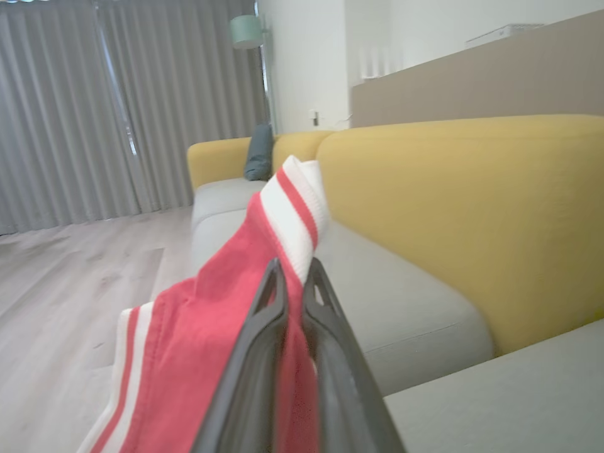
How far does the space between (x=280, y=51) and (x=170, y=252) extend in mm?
1975

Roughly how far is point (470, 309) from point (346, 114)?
1.433 metres

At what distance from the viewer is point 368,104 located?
1.551m

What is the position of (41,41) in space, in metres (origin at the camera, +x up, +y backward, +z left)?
(1.708, -2.704, 2.393)

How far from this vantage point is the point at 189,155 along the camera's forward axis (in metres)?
2.589

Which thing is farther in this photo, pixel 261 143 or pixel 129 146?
pixel 129 146

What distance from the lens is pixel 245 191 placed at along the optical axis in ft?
6.183

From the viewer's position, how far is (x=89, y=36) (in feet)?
9.235

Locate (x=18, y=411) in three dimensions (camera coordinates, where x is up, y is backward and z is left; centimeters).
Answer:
(-55.2, -82.5, 84.5)

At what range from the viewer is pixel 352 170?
3.741ft

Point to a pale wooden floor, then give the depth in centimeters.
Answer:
(16, 302), 150.4 centimeters

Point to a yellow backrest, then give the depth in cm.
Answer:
(488,207), 61.0 cm

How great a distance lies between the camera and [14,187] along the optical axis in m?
2.896

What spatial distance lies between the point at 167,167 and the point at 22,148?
53.15 inches

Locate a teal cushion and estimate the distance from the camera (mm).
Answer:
[260,150], 2301 mm

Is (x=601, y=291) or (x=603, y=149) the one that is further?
(x=601, y=291)

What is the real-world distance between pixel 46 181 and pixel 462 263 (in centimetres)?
376.2

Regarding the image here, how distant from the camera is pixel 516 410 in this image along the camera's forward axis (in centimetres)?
33.5

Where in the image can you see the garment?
[185,352]

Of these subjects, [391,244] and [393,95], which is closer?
[391,244]

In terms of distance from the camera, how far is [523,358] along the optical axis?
42.7 centimetres
